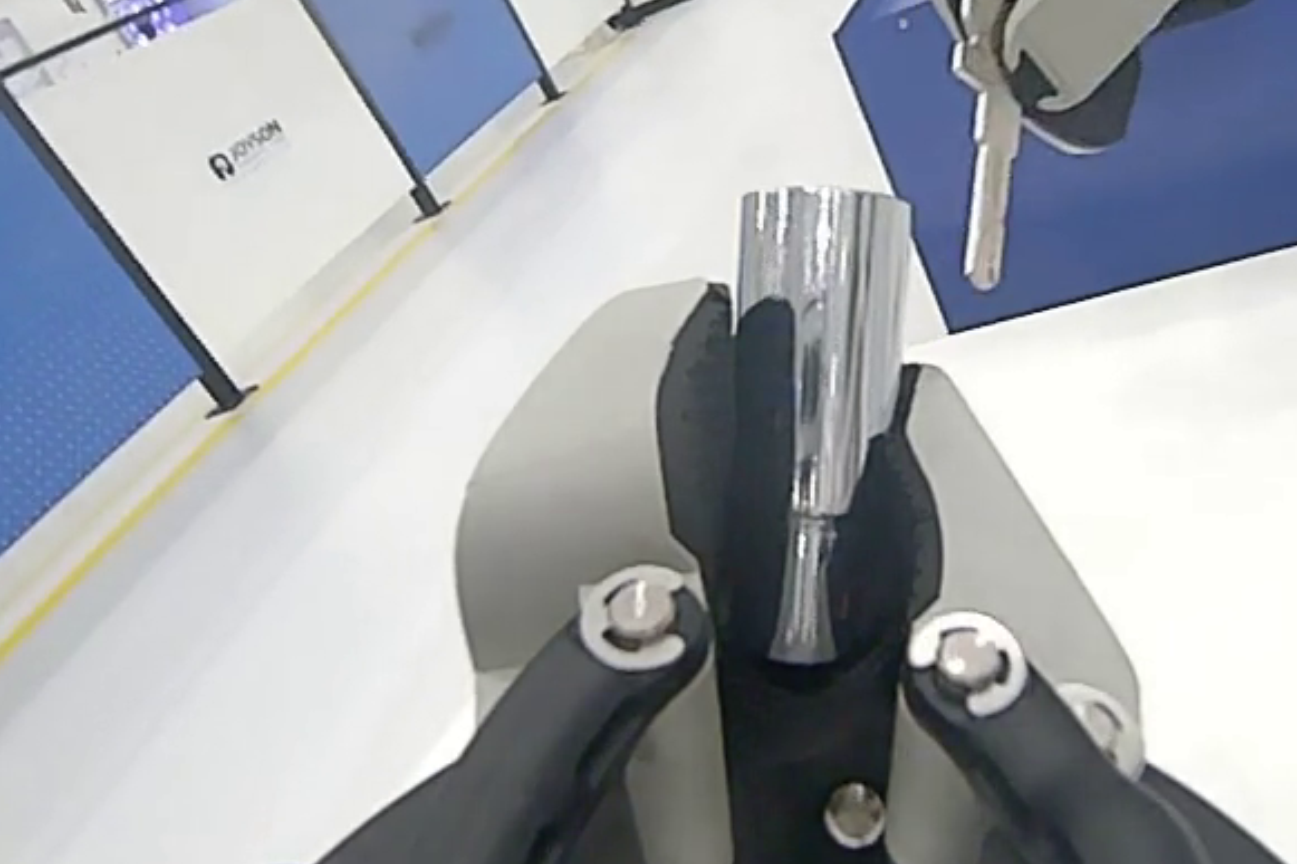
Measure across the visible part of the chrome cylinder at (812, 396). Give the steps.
Actual span ≈ 4.9 cm
Endpoints: (794, 662), (828, 186)
Span in pixels = √((828 − 794)² + (662 − 186)²) = 477 px
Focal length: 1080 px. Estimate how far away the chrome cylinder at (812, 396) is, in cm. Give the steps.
Depth = focal length × actual span / span in pixels = 1080 × 4.9 / 477 = 11.1 cm
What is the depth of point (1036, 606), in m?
0.096
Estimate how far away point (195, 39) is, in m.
3.701
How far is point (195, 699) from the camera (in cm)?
201.7
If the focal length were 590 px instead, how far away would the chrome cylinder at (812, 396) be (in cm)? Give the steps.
Depth = focal length × actual span / span in pixels = 590 × 4.9 / 477 = 6.1 cm
